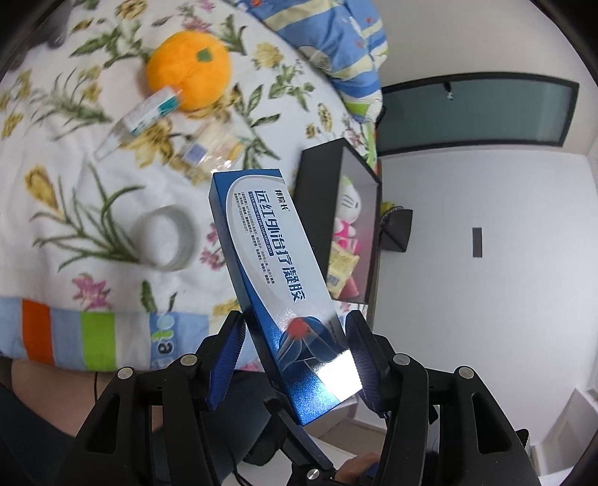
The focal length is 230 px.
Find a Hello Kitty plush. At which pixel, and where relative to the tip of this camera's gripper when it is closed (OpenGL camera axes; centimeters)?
[349, 213], offset (11.9, 13.0, -37.8)

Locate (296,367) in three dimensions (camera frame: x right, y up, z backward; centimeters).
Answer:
(0.0, -5.1, -9.7)

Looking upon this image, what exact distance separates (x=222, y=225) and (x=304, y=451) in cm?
12.6

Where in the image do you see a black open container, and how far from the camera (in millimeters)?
[317, 209], 423 millimeters

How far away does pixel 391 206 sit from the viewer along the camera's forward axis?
1866mm

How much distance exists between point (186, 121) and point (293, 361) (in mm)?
361

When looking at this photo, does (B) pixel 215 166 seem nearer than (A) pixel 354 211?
Yes

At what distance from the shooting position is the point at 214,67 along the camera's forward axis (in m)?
0.238

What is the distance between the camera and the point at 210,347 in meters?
0.086

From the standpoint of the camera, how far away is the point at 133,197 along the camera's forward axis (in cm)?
24.1

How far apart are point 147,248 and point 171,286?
0.209 feet

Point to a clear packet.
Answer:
[209,149]

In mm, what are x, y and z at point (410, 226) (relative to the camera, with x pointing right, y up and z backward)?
(1016, 259, -1880)

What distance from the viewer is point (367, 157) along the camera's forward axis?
2.475ft

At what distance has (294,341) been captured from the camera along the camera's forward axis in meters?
0.101

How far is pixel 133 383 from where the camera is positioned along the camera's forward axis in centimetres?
5.5

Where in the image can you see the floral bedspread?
[56, 209]

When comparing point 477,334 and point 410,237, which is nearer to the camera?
point 477,334

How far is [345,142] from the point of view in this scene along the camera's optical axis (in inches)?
17.51

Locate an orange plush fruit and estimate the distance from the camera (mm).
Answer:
[188,71], 215 mm

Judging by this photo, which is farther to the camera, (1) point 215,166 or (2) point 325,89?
(2) point 325,89

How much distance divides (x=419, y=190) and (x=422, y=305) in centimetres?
104.9
